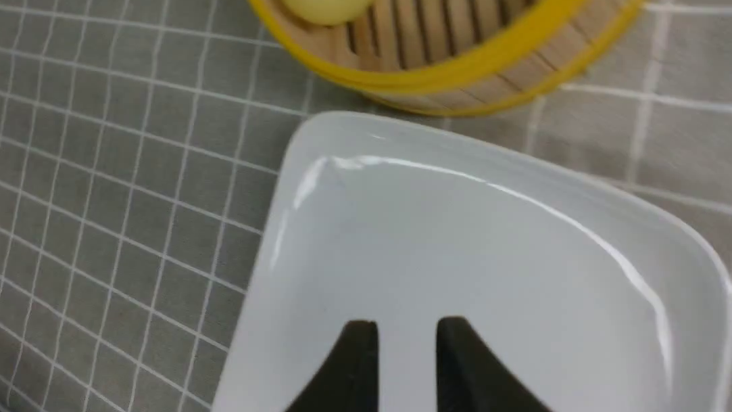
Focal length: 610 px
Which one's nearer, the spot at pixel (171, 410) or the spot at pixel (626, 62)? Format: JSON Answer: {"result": "spot at pixel (626, 62)"}
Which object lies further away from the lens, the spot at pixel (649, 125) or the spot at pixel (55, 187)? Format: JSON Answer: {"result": "spot at pixel (55, 187)"}
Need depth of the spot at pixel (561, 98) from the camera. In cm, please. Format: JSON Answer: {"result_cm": 30.7}
